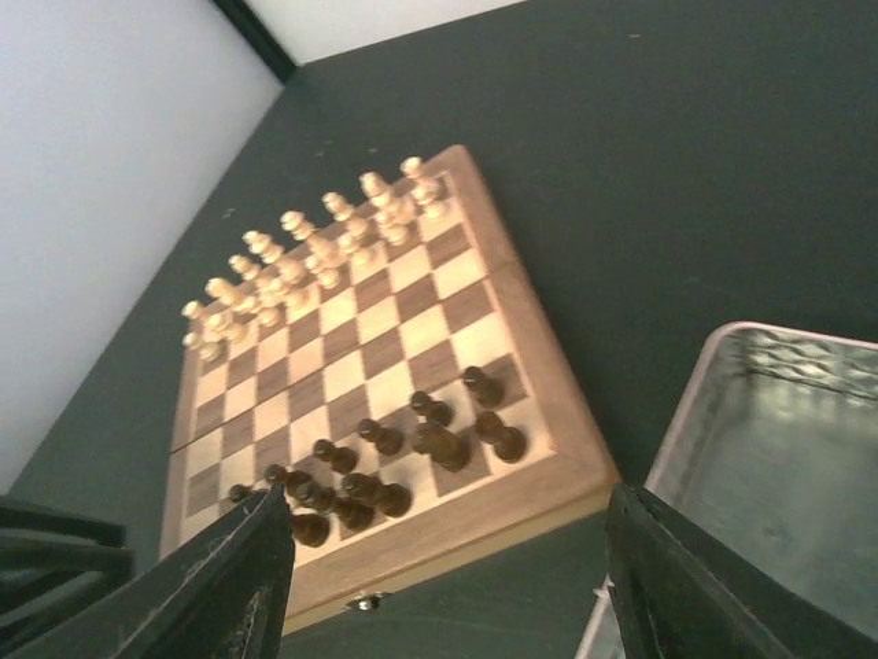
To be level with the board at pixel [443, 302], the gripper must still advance 9.3 in.
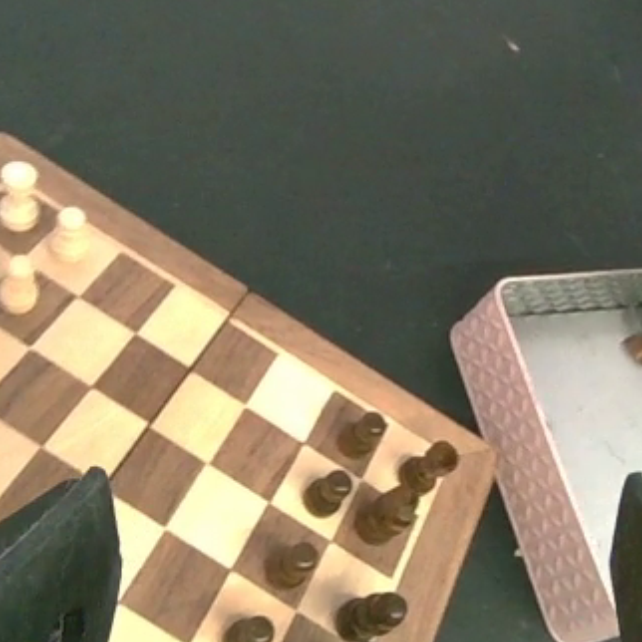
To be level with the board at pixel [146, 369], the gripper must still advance 8.0 in.
